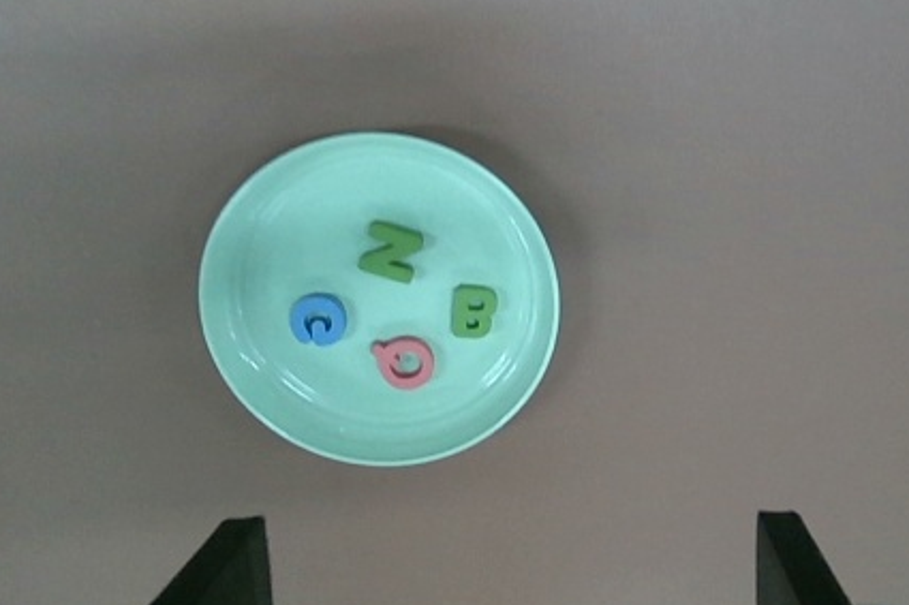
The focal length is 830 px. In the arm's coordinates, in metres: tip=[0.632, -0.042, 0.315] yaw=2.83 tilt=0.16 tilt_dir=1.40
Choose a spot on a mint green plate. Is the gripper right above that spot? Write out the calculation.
Mint green plate: pixel (379, 278)
Spot straight below the gripper: (530, 182)
Offset right in the image ≈ -0.089 m
Offset up in the image ≈ -0.055 m
Image right, in the arm's axes = (cos(yaw), sin(yaw)) = (cos(2.83), sin(2.83)) = (-0.952, 0.307)
Image up, in the arm's axes = (-sin(yaw), cos(yaw)) = (-0.307, -0.952)
Move = offset right * image right + offset up * image up = -0.089 * (-0.952, 0.307) + (-0.055) * (-0.307, -0.952) = (0.102, 0.025) m
New position = tip + move = (0.632, -0.042) + (0.102, 0.025) = (0.734, -0.017) m
Distance to move = sqrt(0.102^2 + 0.025^2) = 0.105 m
Lined up (within 0.02 m)? 0.105 >= 0.02, so no
